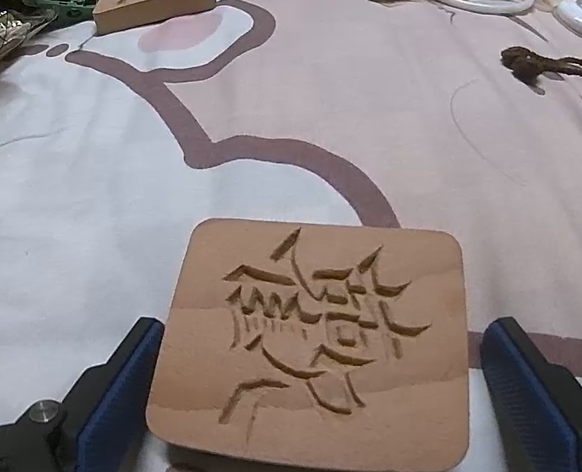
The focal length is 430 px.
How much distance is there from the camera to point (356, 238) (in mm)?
110

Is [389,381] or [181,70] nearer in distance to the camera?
[389,381]

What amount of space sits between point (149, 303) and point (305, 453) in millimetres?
61

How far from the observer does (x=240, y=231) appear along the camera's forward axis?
0.115 m

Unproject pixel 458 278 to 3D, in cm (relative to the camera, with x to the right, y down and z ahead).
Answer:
(4.2, 1.1, 10.1)

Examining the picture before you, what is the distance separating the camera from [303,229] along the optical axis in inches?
4.45

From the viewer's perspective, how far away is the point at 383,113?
157mm

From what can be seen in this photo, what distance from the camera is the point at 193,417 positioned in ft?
0.295

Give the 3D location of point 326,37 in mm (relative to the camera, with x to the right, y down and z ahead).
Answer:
(16, -96, 190)

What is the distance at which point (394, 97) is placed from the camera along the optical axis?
0.162 meters

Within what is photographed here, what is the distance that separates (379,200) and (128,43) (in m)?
0.160

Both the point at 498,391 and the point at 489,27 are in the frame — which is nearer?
the point at 498,391

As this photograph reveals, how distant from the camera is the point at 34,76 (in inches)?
7.35

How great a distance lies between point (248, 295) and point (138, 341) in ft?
0.101

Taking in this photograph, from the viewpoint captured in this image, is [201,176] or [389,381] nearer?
[389,381]

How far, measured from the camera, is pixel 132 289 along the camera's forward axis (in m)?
0.119

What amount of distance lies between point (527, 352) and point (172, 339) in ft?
0.281

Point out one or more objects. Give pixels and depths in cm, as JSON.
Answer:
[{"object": "square wooden coaster", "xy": [319, 343], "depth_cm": 9.6}, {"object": "wooden block", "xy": [154, 1], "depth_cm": 20.4}, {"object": "pink-and-white bedsheet", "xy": [50, 177], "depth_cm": 14.6}]
